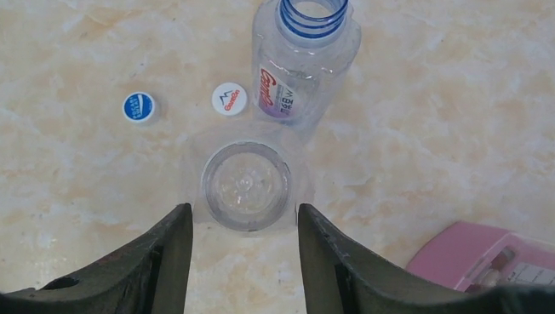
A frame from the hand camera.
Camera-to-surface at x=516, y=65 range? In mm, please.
In this image, the depth of the surface at x=516, y=65 is roughly 362 mm.
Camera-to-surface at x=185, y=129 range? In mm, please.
In this image, the depth of the surface at x=185, y=129 is roughly 327 mm.
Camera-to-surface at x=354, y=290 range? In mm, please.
In this image, the depth of the surface at x=354, y=290 is roughly 71 mm.
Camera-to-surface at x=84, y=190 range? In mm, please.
In this image, the depth of the surface at x=84, y=190 is roughly 309 mm.
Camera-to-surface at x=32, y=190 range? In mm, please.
In this image, the depth of the surface at x=32, y=190 is roughly 305 mm.
